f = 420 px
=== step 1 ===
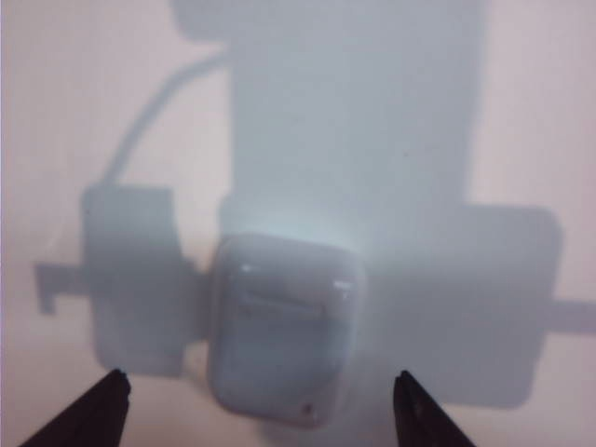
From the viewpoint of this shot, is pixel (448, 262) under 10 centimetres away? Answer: No.
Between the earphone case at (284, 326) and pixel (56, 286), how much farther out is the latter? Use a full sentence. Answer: Subtracting the depth of the earphone case at (284, 326) from that of pixel (56, 286) gives 2.1 centimetres.
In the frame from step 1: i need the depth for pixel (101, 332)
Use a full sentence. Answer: From where the picture was taken, pixel (101, 332) is about 14.7 centimetres away.
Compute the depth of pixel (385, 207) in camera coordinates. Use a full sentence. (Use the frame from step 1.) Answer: Relative to the camera, pixel (385, 207) sits at a depth of 12.7 centimetres.
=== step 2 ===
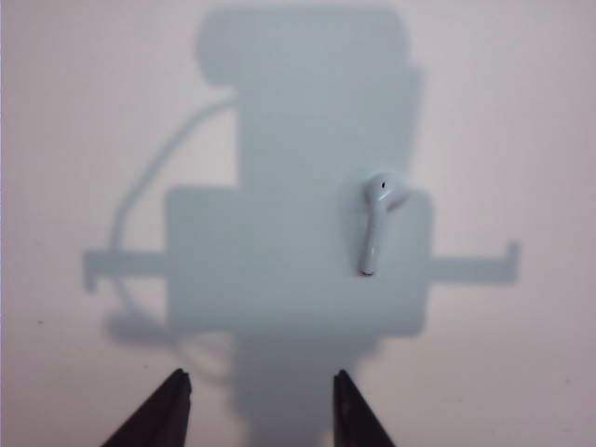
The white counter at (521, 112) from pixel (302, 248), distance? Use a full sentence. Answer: Measured point to point, the white counter at (521, 112) and pixel (302, 248) are 10.8 centimetres apart.
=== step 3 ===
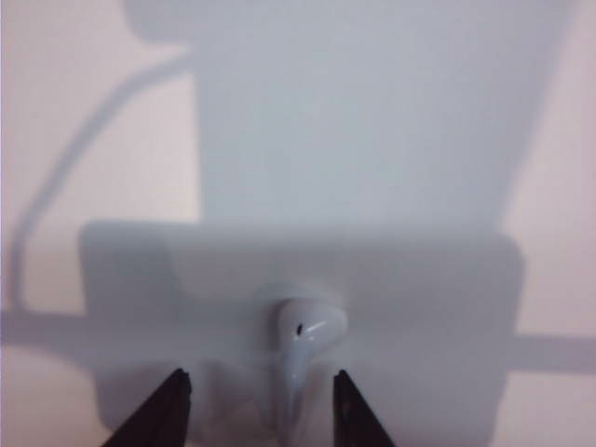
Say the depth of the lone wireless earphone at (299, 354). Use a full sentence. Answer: As far as I can tell, the lone wireless earphone at (299, 354) is 10.7 centimetres from the camera.
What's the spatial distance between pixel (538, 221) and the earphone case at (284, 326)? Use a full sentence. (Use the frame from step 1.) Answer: The Euclidean distance from pixel (538, 221) to the earphone case at (284, 326) measures 8.0 centimetres.
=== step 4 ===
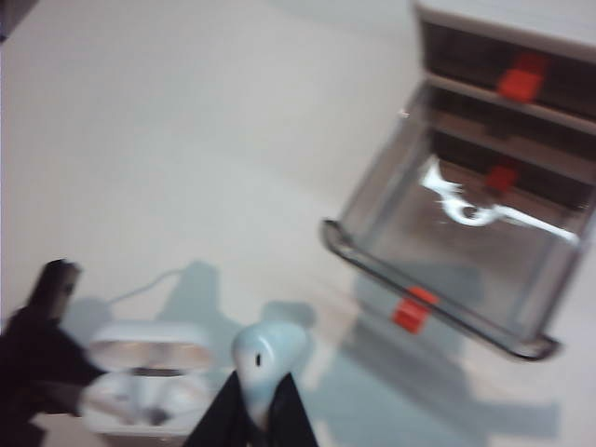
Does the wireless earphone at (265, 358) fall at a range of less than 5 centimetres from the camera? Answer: No.
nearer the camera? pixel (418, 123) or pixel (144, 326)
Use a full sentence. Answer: Of pixel (418, 123) and pixel (144, 326), the camera is closer to pixel (144, 326).
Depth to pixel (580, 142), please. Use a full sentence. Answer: The depth at pixel (580, 142) is 26.0 centimetres.
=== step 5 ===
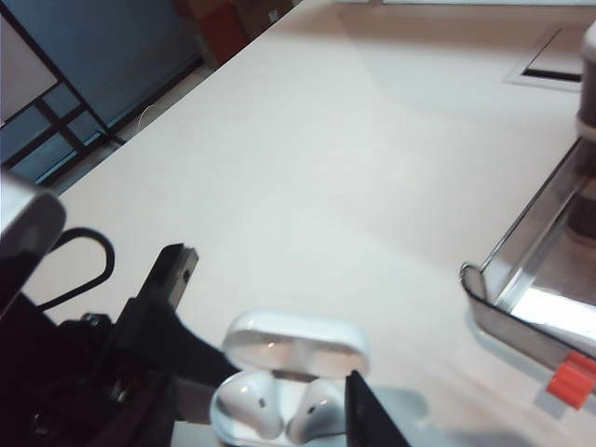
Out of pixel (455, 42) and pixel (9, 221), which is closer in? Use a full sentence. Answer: Pixel (455, 42) and pixel (9, 221) differ in depth, and the closer of them is pixel (9, 221).
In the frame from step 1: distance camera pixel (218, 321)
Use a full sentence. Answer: The camera is separated from pixel (218, 321) by 12.7 centimetres.
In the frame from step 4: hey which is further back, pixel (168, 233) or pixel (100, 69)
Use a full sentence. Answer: Comparing pixel (168, 233) with pixel (100, 69), the object at greater depth is pixel (100, 69).
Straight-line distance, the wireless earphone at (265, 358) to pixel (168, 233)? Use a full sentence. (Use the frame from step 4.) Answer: The Euclidean distance from the wireless earphone at (265, 358) to pixel (168, 233) measures 33.8 centimetres.
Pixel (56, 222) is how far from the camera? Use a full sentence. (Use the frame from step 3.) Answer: Pixel (56, 222) appears at a camera distance of 10.9 centimetres.
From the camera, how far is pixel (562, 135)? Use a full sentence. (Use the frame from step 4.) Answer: The estimated depth of pixel (562, 135) from the camera is 26.5 centimetres.
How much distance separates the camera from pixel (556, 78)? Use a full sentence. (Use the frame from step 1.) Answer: Along the camera's viewing axis, pixel (556, 78) is 11.4 centimetres out.
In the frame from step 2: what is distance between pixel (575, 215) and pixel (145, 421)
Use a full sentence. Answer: Between pixel (575, 215) and pixel (145, 421), the distance is 18.2 centimetres.
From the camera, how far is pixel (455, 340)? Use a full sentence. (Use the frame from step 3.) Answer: The z-distance from the camera to pixel (455, 340) is 11.2 centimetres.
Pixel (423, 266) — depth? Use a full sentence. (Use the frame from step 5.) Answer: Measured from the camera, pixel (423, 266) is 35.1 centimetres away.
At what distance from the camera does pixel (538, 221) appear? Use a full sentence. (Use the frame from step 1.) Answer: The distance between the lens and pixel (538, 221) is 12.3 centimetres.
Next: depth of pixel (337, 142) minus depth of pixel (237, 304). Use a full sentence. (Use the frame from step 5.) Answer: Relative to pixel (237, 304), pixel (337, 142) is further back by 10.9 centimetres.
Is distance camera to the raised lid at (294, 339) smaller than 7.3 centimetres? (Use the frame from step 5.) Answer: No.
